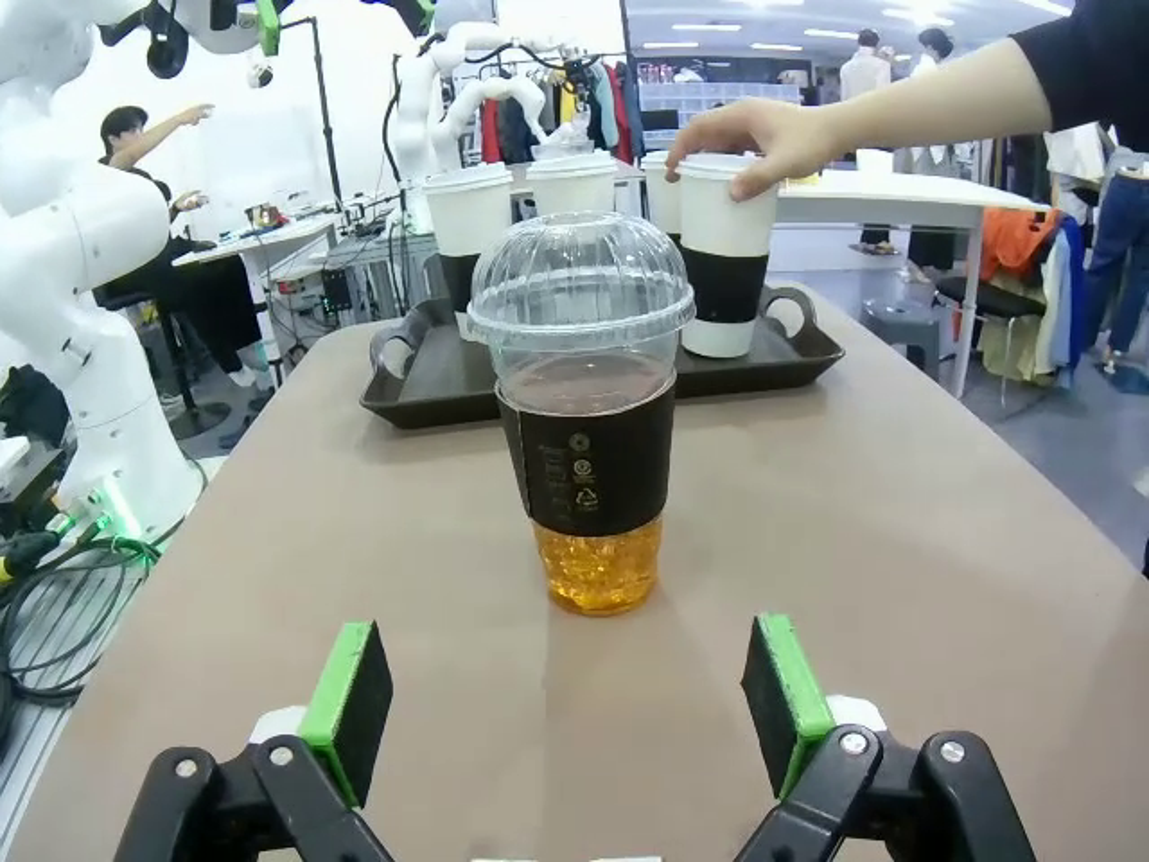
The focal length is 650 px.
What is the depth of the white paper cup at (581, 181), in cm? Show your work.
Physical span ≈ 8.0 cm
Opposite edges: (530, 185), (615, 180)
Apparent span = √((615 − 530)² + (185 − 180)²) = 85 px
Depth = focal length × physical span ÷ apparent span = 650 × 8.0 ÷ 85 = 61.2 cm
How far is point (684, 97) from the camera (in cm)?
490.4
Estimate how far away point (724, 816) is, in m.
0.205
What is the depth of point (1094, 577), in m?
0.274
